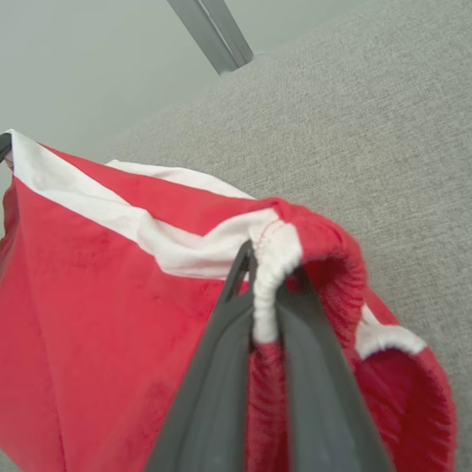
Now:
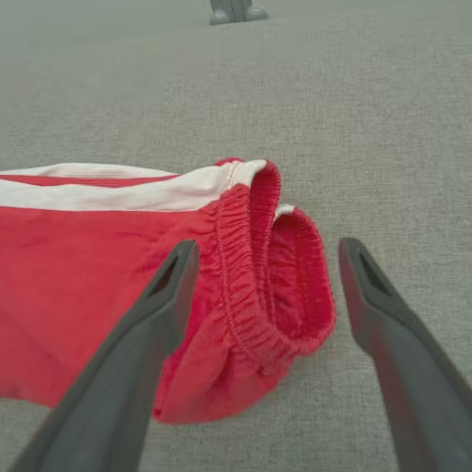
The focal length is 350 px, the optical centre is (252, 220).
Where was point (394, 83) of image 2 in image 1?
[400, 74]
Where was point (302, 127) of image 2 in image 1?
[290, 168]
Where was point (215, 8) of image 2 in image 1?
[220, 70]
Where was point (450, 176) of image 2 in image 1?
out of view
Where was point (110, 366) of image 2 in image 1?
on the gripper
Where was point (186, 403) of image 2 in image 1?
out of view
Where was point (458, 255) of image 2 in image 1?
out of view
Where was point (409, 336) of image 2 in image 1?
on the gripper
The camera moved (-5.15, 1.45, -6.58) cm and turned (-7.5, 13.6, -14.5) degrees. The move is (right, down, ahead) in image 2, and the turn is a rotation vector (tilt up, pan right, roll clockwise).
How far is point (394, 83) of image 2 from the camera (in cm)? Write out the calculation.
In image 1: (400, 74)
Lens distortion: small
With the camera's turn undone = (400, 74) rotated by (7.5, -13.6, 14.5) degrees = (351, 63)
Parallax in x = 351 - 394 = -43 px
Pixels from centre = 351 - 252 = 99 px
Depth = (focal length · move right - pixels from centre · move ahead) / parallax = (350 · (-5.15) - 99 · (-6.58)) / (-43) = (-1802.5 - (-651.42)) / (-43) = -1151.08 / (-43) = 26.8 cm
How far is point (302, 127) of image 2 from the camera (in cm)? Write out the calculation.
In image 1: (290, 168)
Lens distortion: small
With the camera's turn undone = (290, 168) rotated by (7.5, -13.6, 14.5) degrees = (225, 121)
Parallax in x = 225 - 302 = -77 px
Pixels from centre = 225 - 252 = -27 px
Depth = (focal length · move right - pixels from centre · move ahead) / parallax = (350 · (-5.15) - (-27) · (-6.58)) / (-77) = (-1802.5 - 177.66) / (-77) = -1980.16 / (-77) = 25.7 cm
